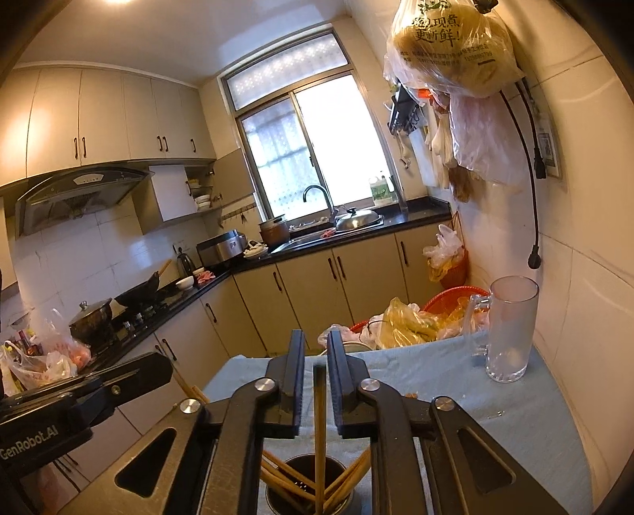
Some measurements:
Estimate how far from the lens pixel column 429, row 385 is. roughly 33.8 cm
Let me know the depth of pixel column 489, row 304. roughly 28.1 cm
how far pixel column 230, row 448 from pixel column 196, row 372 roughly 135.3 cm
